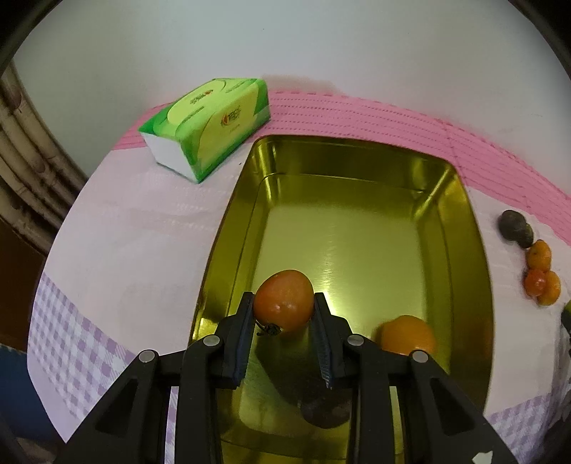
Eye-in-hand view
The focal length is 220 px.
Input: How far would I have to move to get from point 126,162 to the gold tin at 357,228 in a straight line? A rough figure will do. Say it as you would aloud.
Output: thirty-three centimetres
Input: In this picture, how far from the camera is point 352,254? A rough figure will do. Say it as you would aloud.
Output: sixteen centimetres
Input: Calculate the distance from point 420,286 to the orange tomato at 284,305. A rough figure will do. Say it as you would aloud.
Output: twelve centimetres
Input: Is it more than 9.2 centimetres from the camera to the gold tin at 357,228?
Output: yes
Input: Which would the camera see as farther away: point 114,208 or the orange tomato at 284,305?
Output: point 114,208
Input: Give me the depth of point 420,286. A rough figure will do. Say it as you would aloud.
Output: fifteen centimetres
